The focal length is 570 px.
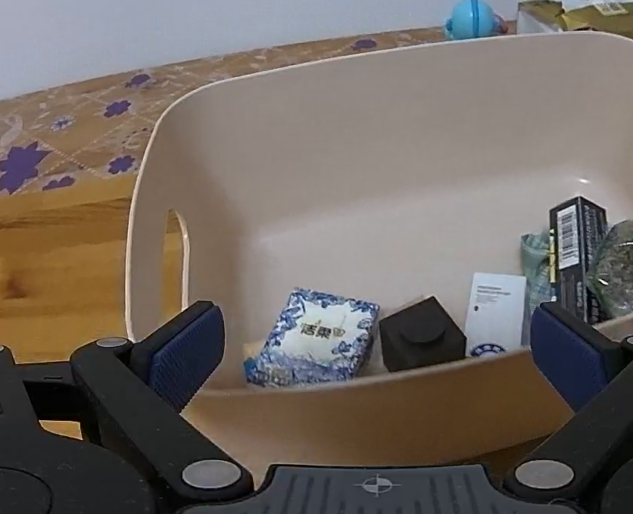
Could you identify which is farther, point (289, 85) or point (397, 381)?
point (289, 85)

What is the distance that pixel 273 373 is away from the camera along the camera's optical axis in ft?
0.844

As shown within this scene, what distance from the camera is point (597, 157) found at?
35.3 cm

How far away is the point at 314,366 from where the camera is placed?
10.15 inches

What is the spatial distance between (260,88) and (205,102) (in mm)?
32

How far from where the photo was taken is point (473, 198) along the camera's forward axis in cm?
37.5

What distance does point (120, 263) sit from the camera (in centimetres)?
38.8

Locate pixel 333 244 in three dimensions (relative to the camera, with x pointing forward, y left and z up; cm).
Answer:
(37.1, -1.1, 0.8)

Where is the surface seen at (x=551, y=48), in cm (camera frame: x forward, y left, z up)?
(31.1, -14.5, 12.7)

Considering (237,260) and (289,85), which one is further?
(237,260)

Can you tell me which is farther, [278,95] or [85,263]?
[85,263]

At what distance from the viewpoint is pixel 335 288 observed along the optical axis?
349 mm

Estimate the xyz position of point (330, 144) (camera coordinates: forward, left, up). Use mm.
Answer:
(343, -8, 69)

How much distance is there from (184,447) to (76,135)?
0.507m

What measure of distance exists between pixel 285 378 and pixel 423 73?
0.191 m

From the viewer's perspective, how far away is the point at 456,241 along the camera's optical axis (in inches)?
14.05

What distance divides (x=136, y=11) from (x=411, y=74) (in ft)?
1.217

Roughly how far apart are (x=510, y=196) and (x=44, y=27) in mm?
518

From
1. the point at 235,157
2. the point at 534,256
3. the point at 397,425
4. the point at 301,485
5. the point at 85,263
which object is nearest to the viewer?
the point at 301,485

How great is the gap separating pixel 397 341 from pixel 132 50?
0.476 meters

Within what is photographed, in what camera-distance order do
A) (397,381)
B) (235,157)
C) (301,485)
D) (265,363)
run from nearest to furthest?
(301,485), (397,381), (265,363), (235,157)

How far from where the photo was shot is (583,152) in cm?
35.7

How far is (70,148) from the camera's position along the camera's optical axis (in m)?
0.496
